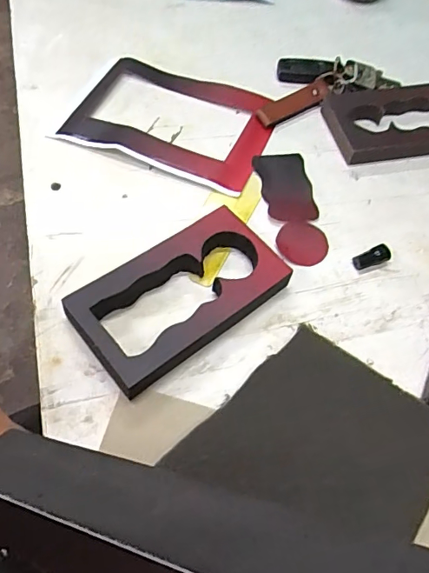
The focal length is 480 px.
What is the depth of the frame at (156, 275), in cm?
35.2
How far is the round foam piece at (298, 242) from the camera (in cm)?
38.9
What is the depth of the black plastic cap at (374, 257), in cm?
37.9
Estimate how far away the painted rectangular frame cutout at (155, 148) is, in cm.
47.1
